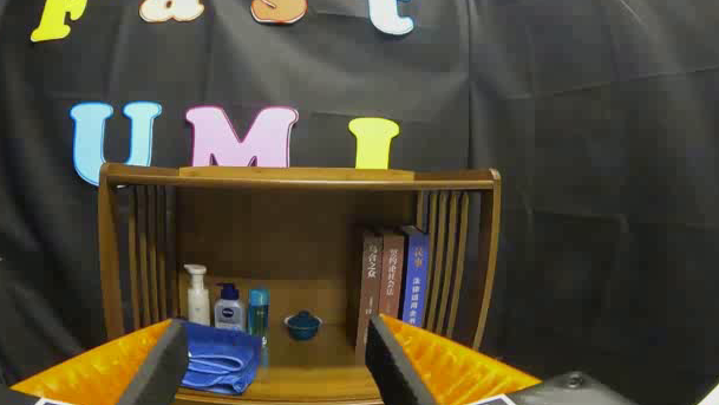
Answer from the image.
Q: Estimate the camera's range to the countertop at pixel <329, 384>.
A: 571 mm
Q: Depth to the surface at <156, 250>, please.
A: 647 mm
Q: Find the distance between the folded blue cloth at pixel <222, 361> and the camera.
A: 520 mm
